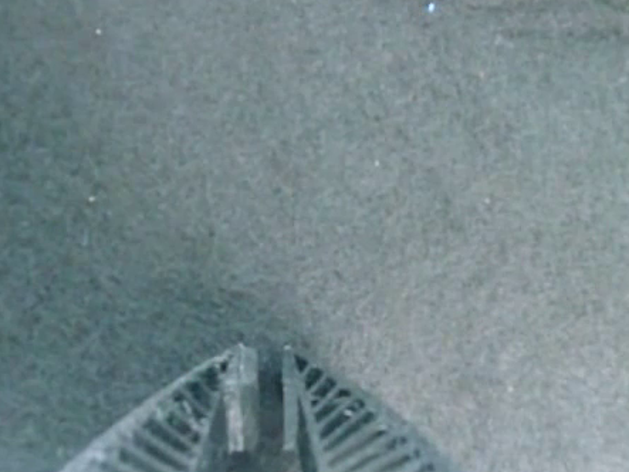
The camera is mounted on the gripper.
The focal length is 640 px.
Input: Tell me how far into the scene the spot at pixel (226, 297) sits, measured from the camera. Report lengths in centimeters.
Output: 12.6 cm
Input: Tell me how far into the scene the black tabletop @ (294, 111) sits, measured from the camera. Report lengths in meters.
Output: 0.131 m
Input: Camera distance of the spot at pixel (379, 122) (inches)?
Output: 5.2 in
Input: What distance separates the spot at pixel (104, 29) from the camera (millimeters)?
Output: 132 mm
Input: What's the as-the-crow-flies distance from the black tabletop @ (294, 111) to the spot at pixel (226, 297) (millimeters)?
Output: 40 mm
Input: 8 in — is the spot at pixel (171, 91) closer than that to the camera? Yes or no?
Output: yes
